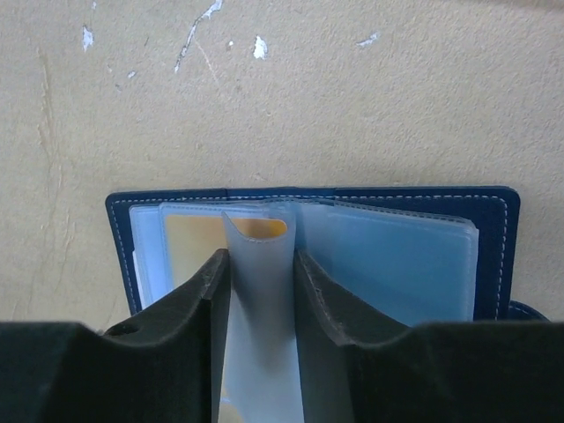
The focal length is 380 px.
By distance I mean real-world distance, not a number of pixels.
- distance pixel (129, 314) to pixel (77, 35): 0.127 m
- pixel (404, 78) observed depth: 0.128 m
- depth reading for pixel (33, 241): 0.187 m
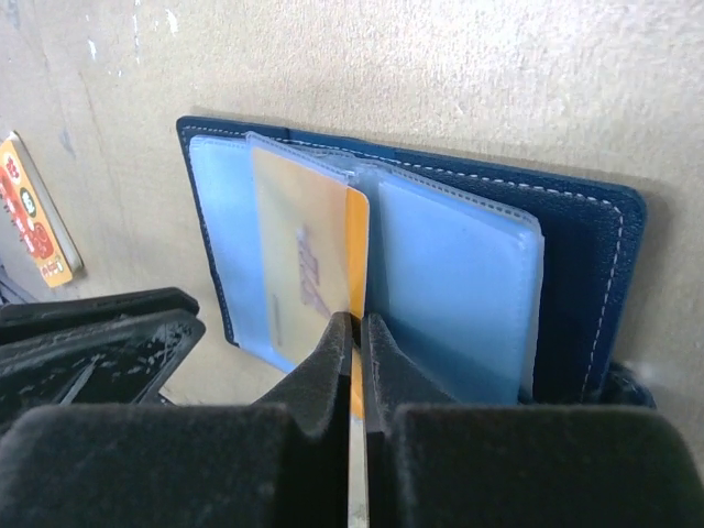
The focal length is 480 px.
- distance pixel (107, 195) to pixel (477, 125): 0.231 m
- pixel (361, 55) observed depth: 0.123 m
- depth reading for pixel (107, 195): 0.270 m
